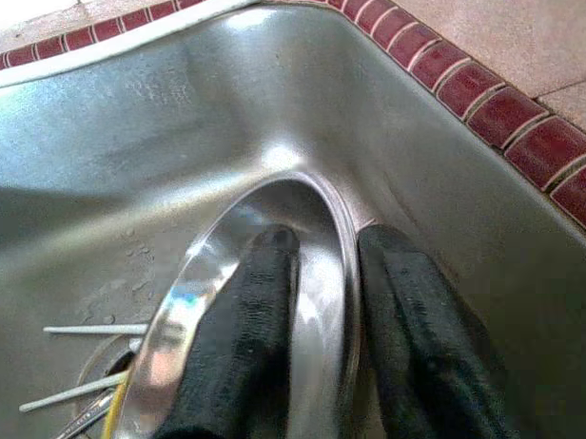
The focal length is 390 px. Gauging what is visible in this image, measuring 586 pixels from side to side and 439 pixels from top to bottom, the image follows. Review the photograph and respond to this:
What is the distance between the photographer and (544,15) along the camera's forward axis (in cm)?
14.0

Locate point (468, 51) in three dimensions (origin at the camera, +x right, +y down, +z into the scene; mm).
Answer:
(63, -60, 136)

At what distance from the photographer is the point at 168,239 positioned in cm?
30.2

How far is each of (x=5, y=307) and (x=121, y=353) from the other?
0.376 feet

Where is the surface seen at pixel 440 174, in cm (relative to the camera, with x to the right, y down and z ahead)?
(5.3, -1.6, 13.8)

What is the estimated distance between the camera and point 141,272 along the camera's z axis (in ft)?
0.956

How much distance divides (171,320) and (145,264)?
0.121 m

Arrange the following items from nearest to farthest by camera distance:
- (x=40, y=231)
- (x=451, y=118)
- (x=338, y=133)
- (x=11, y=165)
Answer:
(x=451, y=118) → (x=338, y=133) → (x=11, y=165) → (x=40, y=231)

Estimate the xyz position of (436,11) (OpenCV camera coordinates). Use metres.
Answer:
(0.061, -0.088, 0.160)

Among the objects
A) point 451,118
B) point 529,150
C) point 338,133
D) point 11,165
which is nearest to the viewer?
point 529,150

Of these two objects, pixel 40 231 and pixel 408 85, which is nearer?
pixel 408 85

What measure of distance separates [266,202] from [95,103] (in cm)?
15.4

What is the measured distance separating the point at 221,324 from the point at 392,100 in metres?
0.126

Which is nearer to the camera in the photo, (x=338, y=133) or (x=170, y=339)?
(x=170, y=339)

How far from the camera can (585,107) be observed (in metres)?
0.106

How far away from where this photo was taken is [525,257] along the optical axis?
109 millimetres

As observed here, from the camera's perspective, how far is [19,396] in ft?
0.811

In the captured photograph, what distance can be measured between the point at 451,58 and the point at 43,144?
25.5cm

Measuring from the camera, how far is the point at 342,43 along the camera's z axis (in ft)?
0.605

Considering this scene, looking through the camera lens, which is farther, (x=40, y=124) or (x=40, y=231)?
(x=40, y=231)

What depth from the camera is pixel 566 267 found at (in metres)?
0.095

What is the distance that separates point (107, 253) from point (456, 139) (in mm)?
274

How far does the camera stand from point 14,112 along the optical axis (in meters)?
0.236
